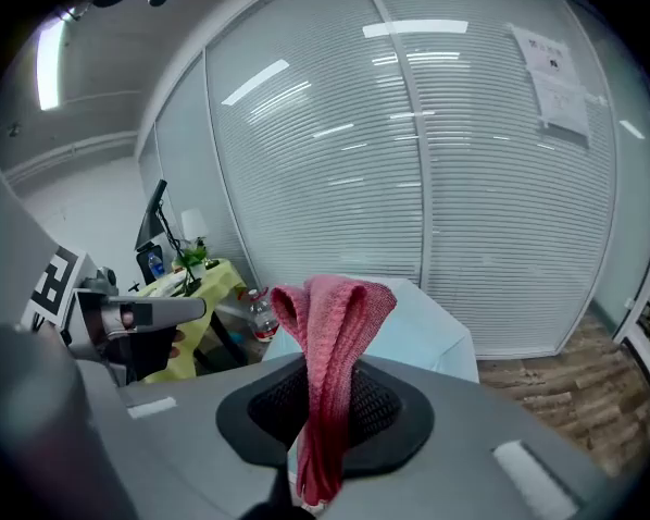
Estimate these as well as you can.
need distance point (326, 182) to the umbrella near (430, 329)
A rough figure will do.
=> Just about 0.75 m.
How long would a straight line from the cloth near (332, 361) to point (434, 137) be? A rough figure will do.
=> Somewhere around 0.80 m.
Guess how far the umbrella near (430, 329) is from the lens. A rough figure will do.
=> 0.47 m, roughly.
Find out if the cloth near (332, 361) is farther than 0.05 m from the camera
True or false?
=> true
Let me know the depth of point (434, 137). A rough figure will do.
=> Roughly 0.49 m.
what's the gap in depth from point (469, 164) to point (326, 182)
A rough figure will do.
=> Point (326, 182) is farther by 0.27 m.
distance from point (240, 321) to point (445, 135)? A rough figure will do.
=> About 2.21 m, straight-line.
